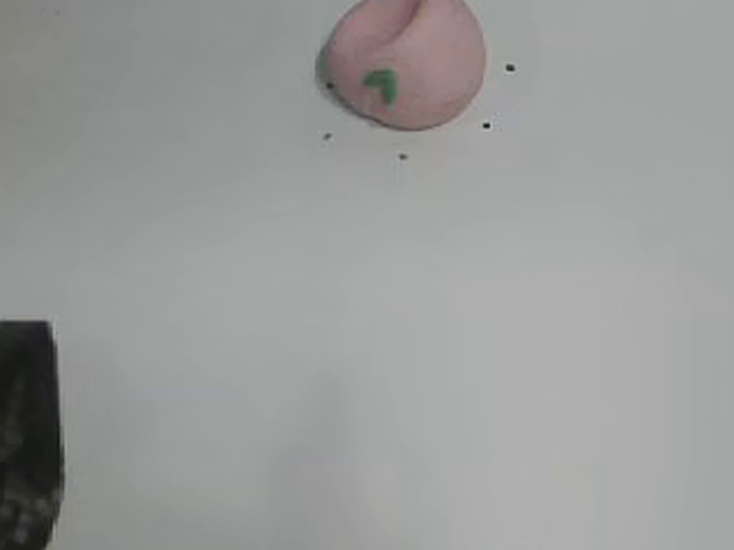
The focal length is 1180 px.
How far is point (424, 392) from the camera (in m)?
0.410
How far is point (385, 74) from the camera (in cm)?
46.6
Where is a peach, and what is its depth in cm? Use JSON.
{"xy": [403, 56], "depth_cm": 46.4}
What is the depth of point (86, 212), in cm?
46.7
